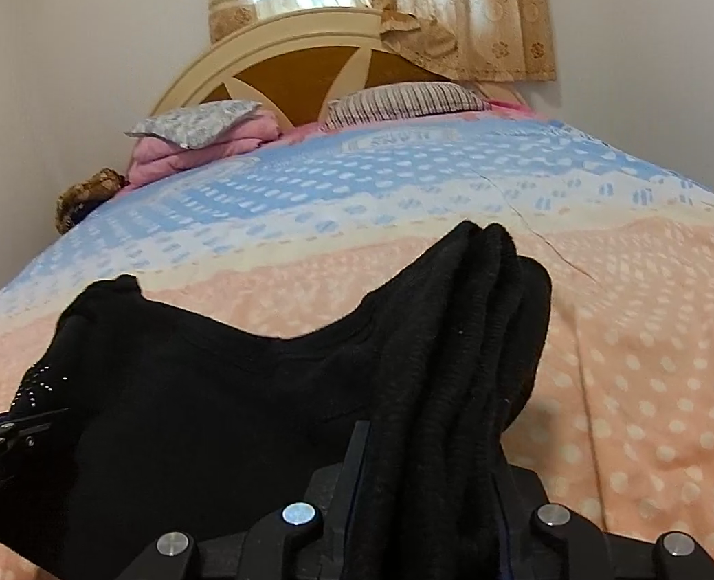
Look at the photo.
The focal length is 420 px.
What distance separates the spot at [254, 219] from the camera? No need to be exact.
0.6 meters
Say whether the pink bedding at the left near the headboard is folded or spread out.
The pink bedding is folded into a stack.
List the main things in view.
In view are a bed with a patterned bedspread, a rounded headboard, pillows, folded pink bedding, patterned curtains, a dark garment and gripper jaws.
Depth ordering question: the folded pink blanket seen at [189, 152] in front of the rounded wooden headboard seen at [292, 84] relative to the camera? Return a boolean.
True
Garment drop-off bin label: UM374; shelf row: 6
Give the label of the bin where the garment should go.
UM374
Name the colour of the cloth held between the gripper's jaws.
The cloth held by the gripper is black.
